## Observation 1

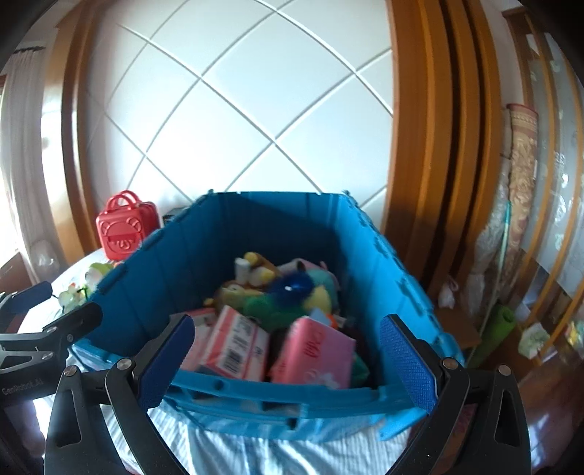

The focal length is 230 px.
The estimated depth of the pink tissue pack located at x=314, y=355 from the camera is twenty-four centimetres.
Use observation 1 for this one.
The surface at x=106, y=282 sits twenty-two centimetres from the camera.
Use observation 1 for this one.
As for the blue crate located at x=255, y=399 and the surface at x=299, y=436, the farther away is the surface at x=299, y=436.
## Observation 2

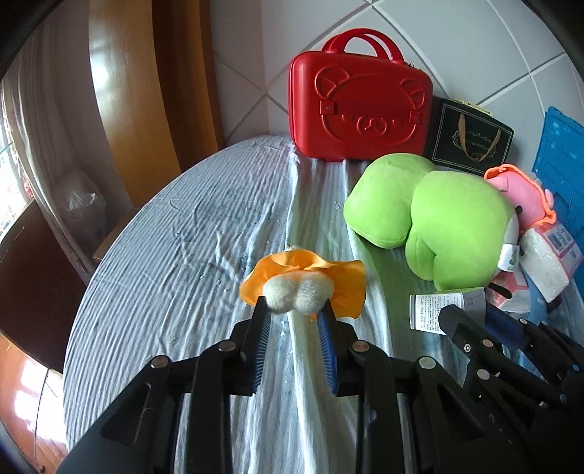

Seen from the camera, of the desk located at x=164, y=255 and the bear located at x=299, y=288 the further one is the desk.
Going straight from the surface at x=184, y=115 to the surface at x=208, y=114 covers eight centimetres.
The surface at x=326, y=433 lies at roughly thirteen centimetres from the camera.
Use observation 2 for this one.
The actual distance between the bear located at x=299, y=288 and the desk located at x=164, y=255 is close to twenty-four centimetres.
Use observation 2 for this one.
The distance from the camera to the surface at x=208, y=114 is fifty centimetres.
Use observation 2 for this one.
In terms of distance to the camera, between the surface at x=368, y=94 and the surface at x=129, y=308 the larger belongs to the surface at x=368, y=94.
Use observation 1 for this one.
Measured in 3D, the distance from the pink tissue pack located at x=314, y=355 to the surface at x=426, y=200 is seventy centimetres.
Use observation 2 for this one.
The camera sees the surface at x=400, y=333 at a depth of nineteen centimetres.
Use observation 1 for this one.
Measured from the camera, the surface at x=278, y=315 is thirty-four centimetres away.
